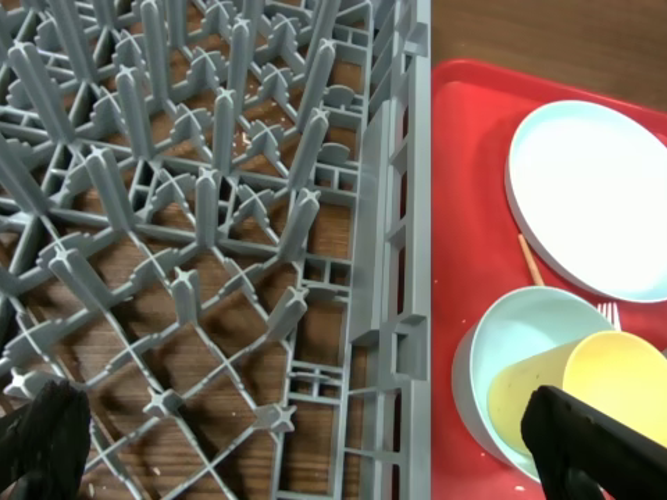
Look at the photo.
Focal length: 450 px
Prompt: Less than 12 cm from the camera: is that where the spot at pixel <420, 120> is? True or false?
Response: False

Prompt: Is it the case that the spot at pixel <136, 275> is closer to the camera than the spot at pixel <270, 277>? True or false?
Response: True

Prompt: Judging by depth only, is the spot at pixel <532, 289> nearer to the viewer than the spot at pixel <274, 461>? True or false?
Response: False

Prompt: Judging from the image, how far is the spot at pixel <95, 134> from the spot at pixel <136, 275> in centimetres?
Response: 10.9

